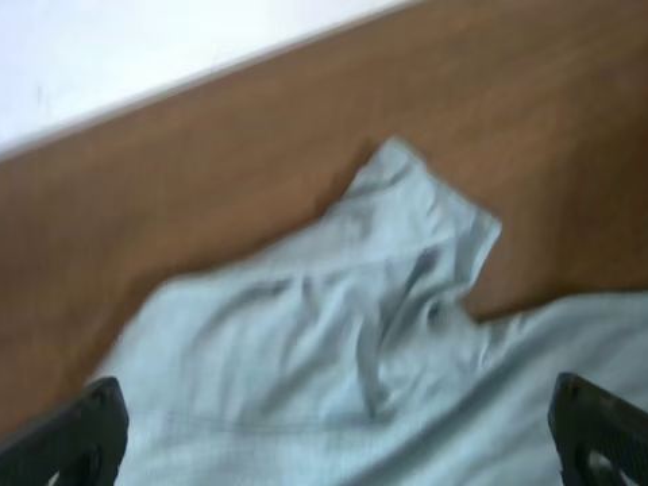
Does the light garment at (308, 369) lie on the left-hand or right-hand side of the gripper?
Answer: left
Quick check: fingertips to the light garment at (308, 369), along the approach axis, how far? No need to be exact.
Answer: approximately 12 cm
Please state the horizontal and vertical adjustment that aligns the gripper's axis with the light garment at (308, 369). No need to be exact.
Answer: left 2 cm; down 10 cm
